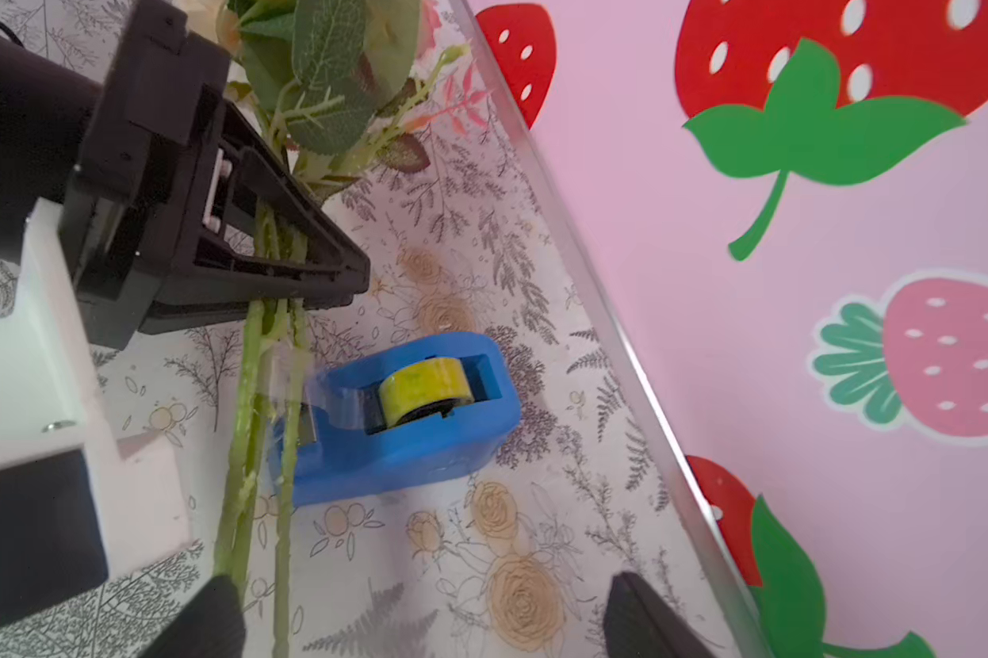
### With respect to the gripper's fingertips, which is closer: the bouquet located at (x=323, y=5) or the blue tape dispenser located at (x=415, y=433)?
blue tape dispenser

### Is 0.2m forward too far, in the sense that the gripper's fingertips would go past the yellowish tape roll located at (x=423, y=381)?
Yes.

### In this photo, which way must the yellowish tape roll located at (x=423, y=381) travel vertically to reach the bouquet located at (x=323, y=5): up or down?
up

